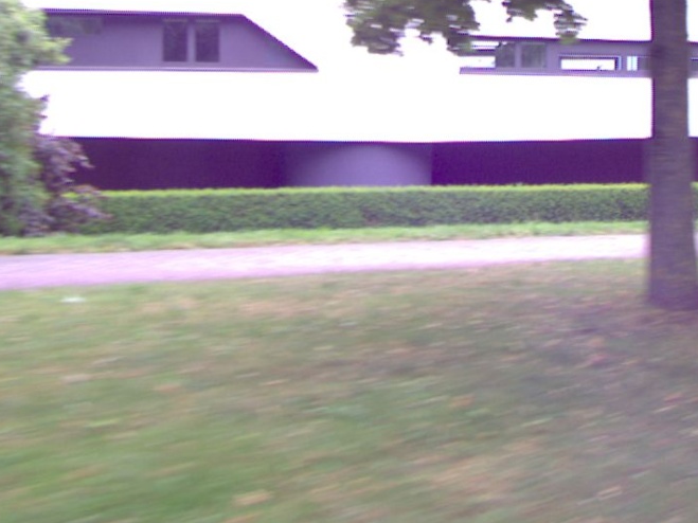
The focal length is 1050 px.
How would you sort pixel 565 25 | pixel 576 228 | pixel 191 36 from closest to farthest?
pixel 565 25 < pixel 576 228 < pixel 191 36

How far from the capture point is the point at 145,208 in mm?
22591

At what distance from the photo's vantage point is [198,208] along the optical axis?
22.8 meters

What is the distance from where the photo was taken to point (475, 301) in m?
7.39

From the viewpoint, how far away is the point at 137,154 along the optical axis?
32.5 meters

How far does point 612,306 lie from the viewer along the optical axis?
6929mm

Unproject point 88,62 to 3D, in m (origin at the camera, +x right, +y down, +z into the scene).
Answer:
(-6.88, -5.09, 27.96)

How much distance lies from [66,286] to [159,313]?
2116 mm

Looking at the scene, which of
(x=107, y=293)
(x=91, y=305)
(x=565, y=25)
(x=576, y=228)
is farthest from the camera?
(x=576, y=228)

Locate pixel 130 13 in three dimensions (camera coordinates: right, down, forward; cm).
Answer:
(-581, -638, 2794)

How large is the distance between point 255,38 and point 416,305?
22.3 metres

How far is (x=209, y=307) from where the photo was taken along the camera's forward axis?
746cm

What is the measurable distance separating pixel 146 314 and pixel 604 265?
17.2 ft

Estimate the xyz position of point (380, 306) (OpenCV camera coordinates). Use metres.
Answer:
(0.23, 0.29, 7.19)

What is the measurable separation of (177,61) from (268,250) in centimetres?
1716

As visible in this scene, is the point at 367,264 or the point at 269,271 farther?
the point at 367,264

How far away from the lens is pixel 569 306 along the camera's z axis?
7.04 m

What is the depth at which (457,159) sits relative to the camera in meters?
36.6

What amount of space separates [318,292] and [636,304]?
252 centimetres

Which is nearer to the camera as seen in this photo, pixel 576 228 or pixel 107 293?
pixel 107 293

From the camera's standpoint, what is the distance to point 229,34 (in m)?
28.3

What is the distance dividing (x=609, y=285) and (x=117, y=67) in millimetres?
21650
